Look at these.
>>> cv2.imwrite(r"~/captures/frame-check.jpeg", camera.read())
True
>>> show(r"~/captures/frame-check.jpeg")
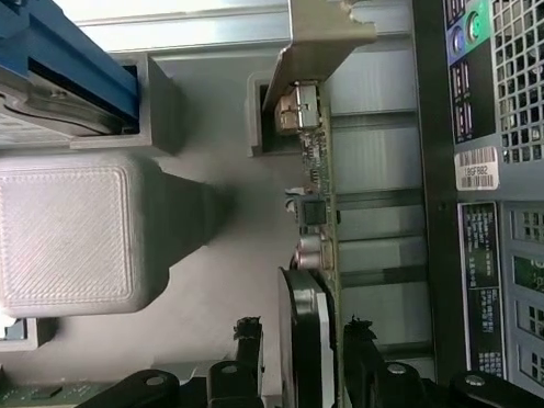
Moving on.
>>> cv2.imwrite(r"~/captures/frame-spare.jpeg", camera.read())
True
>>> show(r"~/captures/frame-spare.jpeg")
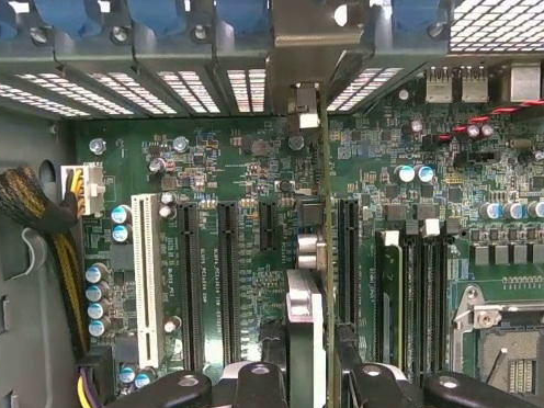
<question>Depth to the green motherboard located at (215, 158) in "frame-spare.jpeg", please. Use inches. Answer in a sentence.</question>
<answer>It's about 8.7 inches away.</answer>
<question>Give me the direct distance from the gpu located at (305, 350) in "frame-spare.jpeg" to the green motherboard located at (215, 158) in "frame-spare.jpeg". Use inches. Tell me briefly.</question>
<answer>Roughly 4.7 inches.</answer>
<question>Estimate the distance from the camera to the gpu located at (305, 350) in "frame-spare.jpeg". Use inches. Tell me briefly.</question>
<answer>5.2 inches from the camera.</answer>
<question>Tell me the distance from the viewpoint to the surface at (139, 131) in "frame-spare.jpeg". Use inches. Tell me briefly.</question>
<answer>About 8.6 inches.</answer>
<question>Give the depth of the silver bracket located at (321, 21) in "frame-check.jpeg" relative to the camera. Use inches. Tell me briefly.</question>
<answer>Looks like 3.6 inches.</answer>
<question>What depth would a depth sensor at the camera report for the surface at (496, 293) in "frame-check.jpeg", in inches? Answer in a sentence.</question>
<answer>It's roughly 7.9 inches from the lens.</answer>
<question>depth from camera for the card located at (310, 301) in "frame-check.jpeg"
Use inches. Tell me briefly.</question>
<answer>Around 5.5 inches.</answer>
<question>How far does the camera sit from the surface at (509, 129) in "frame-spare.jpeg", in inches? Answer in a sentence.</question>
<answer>The camera is 8.8 inches from the surface at (509, 129) in "frame-spare.jpeg".</answer>
